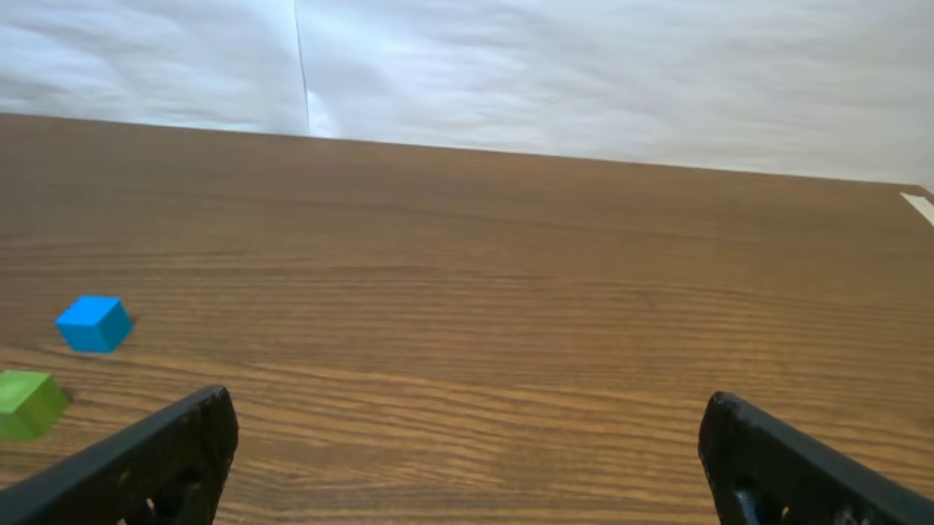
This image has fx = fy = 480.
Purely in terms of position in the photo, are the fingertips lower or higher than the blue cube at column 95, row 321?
Lower
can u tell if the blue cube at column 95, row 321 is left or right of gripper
Left
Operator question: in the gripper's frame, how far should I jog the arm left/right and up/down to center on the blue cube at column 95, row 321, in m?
Left by 0.242 m, down by 0.102 m
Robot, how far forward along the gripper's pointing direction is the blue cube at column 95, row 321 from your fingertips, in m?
Approximately 0.175 m
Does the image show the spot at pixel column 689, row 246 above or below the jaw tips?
Above
